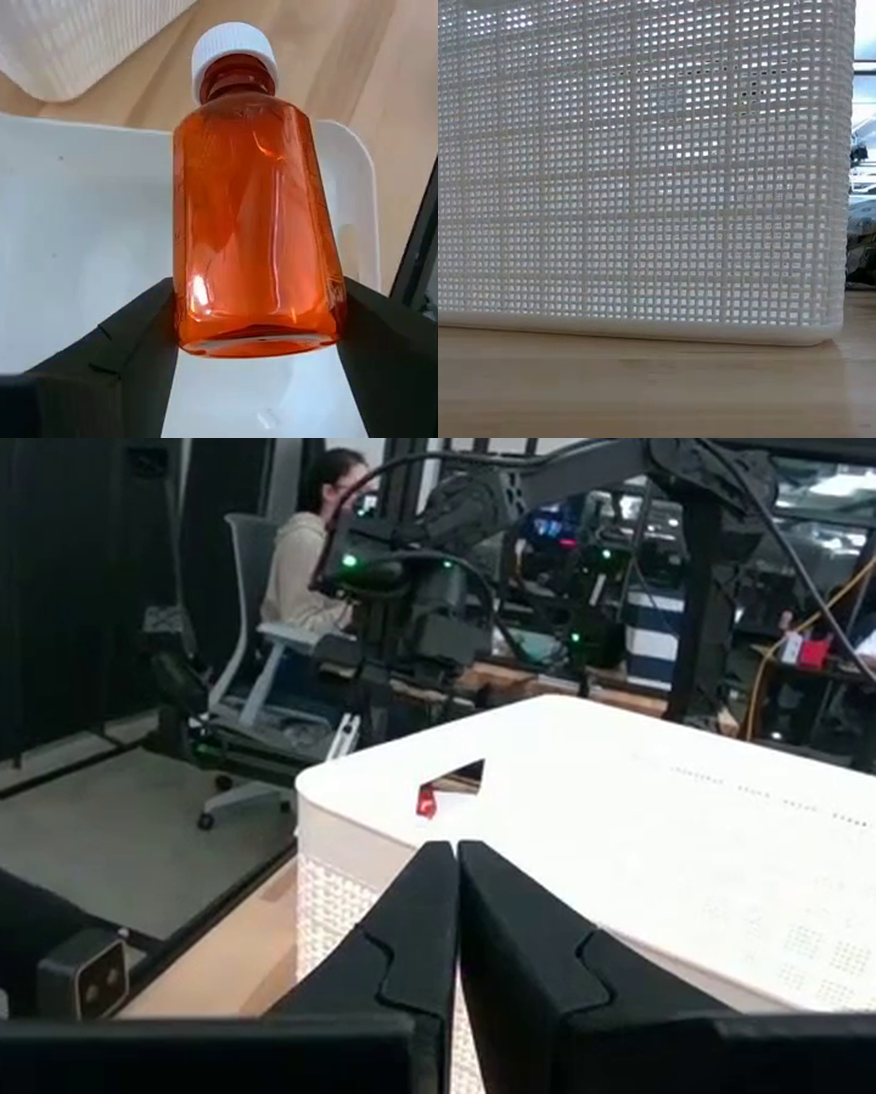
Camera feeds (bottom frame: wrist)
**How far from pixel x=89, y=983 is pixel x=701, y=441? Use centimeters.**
62.8

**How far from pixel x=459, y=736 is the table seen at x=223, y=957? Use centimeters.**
25.2

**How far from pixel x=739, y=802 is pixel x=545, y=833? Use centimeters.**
11.5

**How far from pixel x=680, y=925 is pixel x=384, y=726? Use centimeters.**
28.6

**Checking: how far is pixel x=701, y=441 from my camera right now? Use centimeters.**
60.0

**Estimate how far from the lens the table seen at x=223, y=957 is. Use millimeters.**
489

